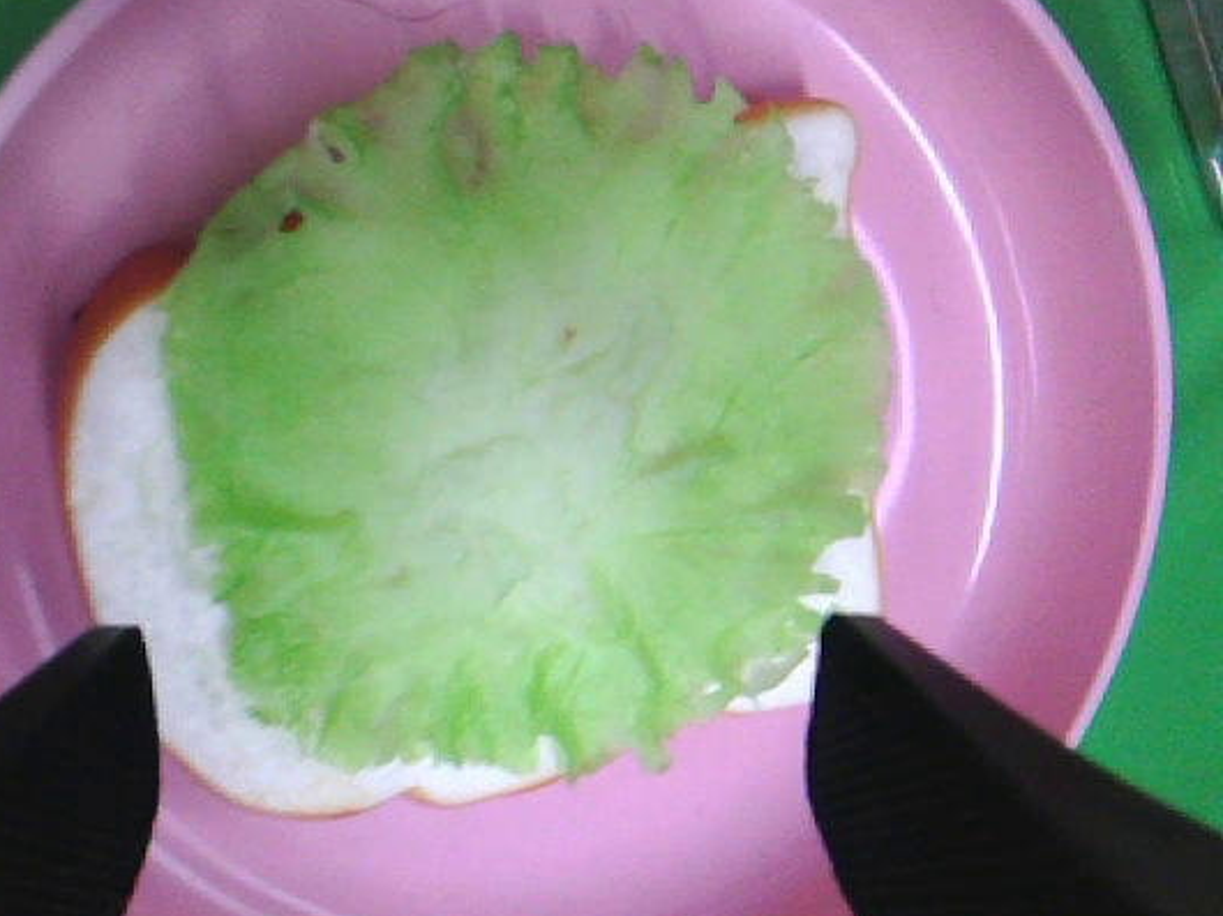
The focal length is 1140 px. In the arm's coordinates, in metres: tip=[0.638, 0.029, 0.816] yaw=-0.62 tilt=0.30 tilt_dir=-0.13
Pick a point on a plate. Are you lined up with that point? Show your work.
Plate: pixel (631, 884)
Going straight down, the gripper lands at: (384, 542)
Gap right in the image ≈ 0.053 m
Gap up in the image ≈ -0.081 m
Image right, in the arm's axes = (cos(yaw), sin(yaw)) = (cos(-0.62), sin(-0.62)) = (0.814, -0.581)
Image up, in the arm's axes = (-sin(yaw), cos(yaw)) = (0.581, 0.814)
Move = gap right × image right + gap up × image up = 0.053 × (0.814, -0.581) + (-0.081) × (0.581, 0.814) = (-0.004, -0.097) m
Goal = tip + move = (0.638, 0.029) + (-0.004, -0.097) = (0.634, -0.068) m
Distance to move = √((-0.004)² + (-0.097)²) = 0.097 m
Lined up (within 0.02 m)? 0.097 ≥ 0.02, so no
